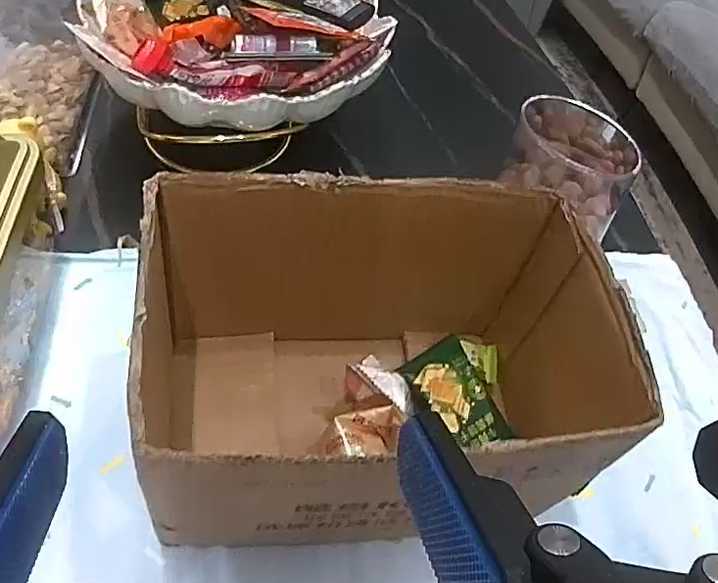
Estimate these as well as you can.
Is the distance from the camera to the point at (350, 314) greater than the distance to the point at (688, 329)?
Answer: No.
So how far is the point at (350, 314) from the point at (667, 184) in centimeters?
Answer: 125.2
How far from the point at (637, 524) is the point at (688, 329) in centimeters?
Answer: 19.2
Estimate depth: the point at (637, 524). Measure in centimeters.
Answer: 37.9
Could you tell me how far apart the point at (399, 364) and the point at (165, 256) really are in centimeters?
Answer: 17.8
Which lies at the greater depth: the point at (165, 256) or the point at (667, 184)?
Answer: point at (667, 184)
